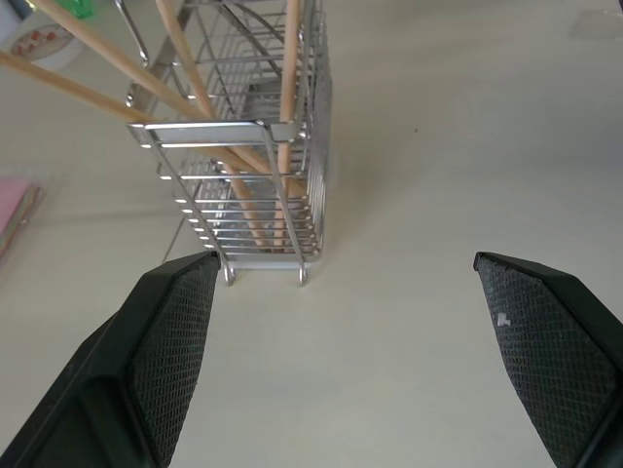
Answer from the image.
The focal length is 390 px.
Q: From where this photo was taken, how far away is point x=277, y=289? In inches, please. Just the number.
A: 10.8
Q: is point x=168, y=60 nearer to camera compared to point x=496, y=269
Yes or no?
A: No
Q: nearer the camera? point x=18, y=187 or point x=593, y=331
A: point x=593, y=331
